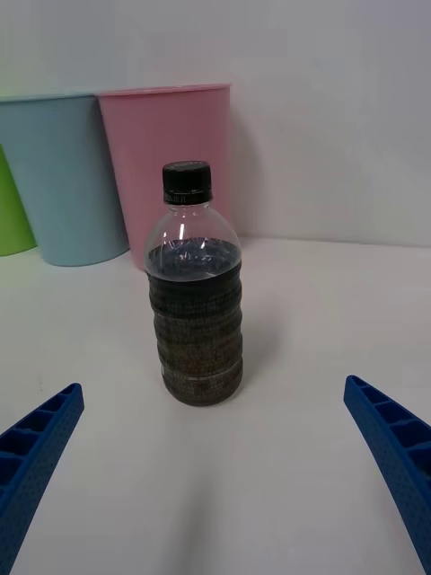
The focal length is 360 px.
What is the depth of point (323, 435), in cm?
25.5
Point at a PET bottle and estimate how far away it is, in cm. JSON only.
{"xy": [194, 296], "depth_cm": 23.0}
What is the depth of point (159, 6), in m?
0.454
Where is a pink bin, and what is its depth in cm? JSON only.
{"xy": [179, 152], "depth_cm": 39.3}
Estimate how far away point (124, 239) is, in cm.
54.1
